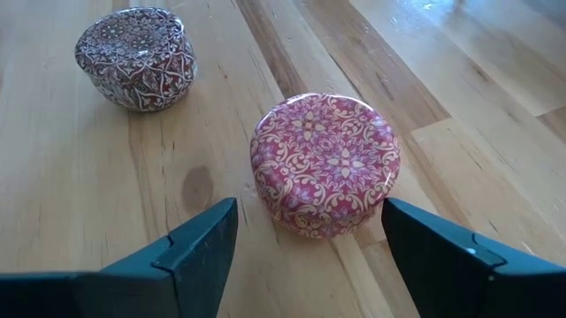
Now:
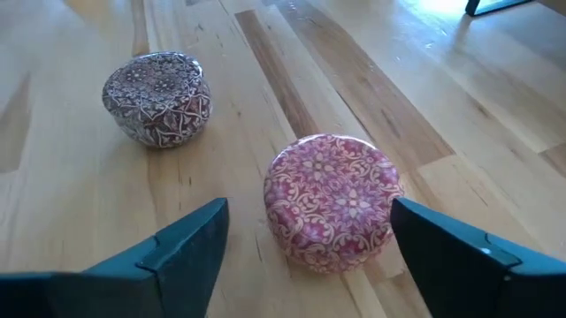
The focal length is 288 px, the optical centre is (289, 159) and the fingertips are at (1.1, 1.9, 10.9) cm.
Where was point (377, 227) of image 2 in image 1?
[371, 186]
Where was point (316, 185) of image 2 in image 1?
[306, 144]
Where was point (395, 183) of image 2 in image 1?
[390, 141]
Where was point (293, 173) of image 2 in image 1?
[281, 133]
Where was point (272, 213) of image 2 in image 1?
[260, 174]
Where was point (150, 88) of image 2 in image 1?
[127, 45]
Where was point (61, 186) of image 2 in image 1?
[38, 151]
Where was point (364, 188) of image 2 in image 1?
[357, 147]
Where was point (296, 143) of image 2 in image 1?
[285, 103]
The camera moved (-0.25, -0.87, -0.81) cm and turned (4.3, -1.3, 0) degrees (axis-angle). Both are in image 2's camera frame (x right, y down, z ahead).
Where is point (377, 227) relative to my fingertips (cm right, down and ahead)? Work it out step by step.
Same point in image 1: (371, 186)
Lens distortion: small
Without the rotation = (371, 186) rotated by (-4.3, 1.3, 0) degrees = (379, 208)
Shift in y = 208 - 227 = -19 px
Pixels from centre = 208 - 159 = 49 px
Depth = (focal length * move down - pixels from centre * move ahead) / shift = (288 * (-0.87) - 49 * (-0.81)) / (-19) = (-250.56 - (-39.69)) / (-19) = -210.87 / (-19) = 11.1 cm
Right of the camera = (x - centre x) * depth / focal length = (377 - 289) * 11.1 / 288 = 3.4 cm
Down from the camera = (y - centre y) * depth / focal length = (227 - 159) * 11.1 / 288 = 2.6 cm
From the fingertips = (right, down, depth) - fingertips = (3.4, 2.6, 11.1) - (1.1, 1.9, 10.9) = (2.3, 0.7, 0.2) cm
If I closed now, would that point be between the fingertips? maybe
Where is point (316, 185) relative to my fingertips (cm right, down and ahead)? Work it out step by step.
Same point in image 1: (306, 144)
Lens distortion: small
Without the rotation = (306, 144) rotated by (-4.3, 1.3, 0) degrees = (313, 166)
Shift in y = 166 - 185 = -19 px
Pixels from centre = 166 - 159 = 7 px
Depth = (focal length * move down - pixels from centre * move ahead) / shift = (288 * (-0.87) - 7 * (-0.81)) / (-19) = (-250.56 - (-5.67)) / (-19) = -244.89 / (-19) = 12.9 cm
Right of the camera = (x - centre x) * depth / focal length = (316 - 289) * 12.9 / 288 = 1.2 cm
Down from the camera = (y - centre y) * depth / focal length = (185 - 159) * 12.9 / 288 = 1.2 cm
From the fingertips = (right, down, depth) - fingertips = (1.2, 1.2, 12.9) - (1.1, 1.9, 10.9) = (0.1, -0.7, 2.0) cm
If I closed now, would that point be between the fingertips? no
